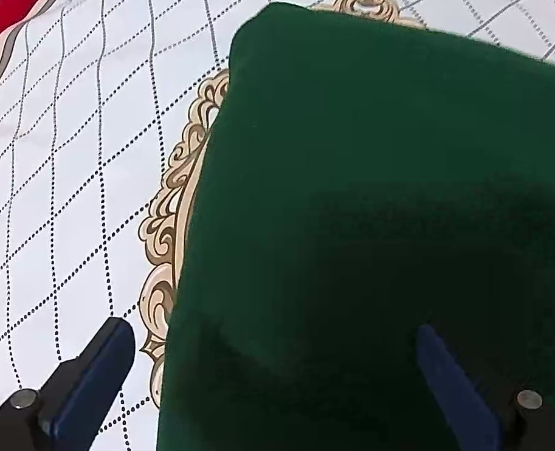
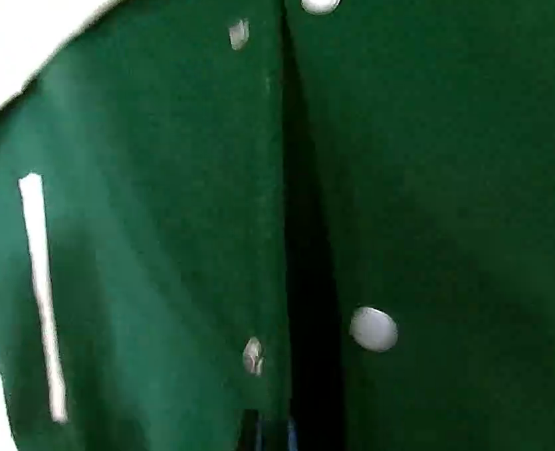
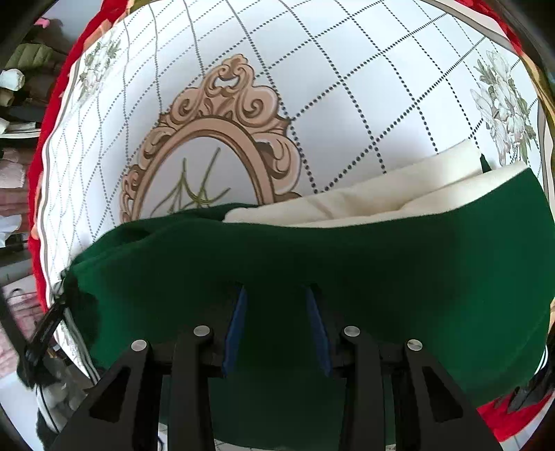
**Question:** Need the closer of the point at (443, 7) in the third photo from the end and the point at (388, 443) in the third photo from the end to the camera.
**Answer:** point at (388, 443) in the third photo from the end

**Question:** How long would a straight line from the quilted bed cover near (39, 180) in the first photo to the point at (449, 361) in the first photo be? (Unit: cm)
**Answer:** 29.7

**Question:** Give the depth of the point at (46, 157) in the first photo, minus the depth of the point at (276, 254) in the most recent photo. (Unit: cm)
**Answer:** 13.2

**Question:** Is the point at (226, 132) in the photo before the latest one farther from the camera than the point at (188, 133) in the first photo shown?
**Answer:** no

